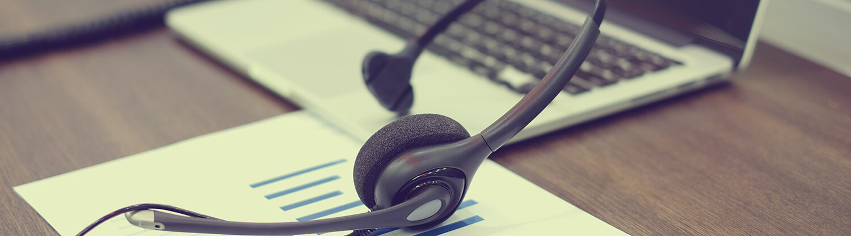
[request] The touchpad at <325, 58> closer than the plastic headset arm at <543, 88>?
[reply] no
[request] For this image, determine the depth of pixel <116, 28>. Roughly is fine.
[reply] It's about 74 cm away.
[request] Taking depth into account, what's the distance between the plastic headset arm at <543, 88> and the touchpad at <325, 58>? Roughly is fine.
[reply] Estimated: 23 cm.
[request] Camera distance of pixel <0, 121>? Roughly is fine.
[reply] Its depth is about 59 cm.
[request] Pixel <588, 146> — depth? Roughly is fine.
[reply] Around 55 cm.
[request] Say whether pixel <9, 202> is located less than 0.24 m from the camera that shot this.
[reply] no
